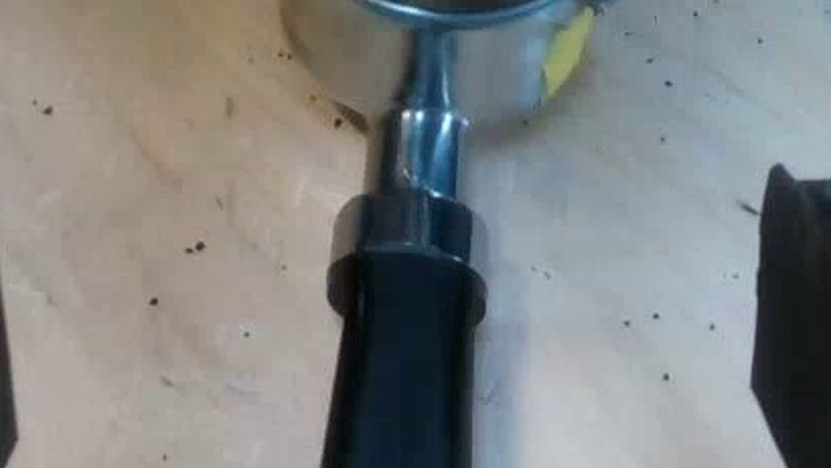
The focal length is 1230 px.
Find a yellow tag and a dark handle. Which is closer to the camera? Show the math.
Yellow tag: pixel (568, 43), depth ≈ 22.3 cm
Dark handle: pixel (398, 448), depth ≈ 17.7 cm
Depths: 17.7 < 22.3
Answer: dark handle
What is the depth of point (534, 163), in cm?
23.2
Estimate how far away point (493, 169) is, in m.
0.231
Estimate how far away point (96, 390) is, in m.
0.205
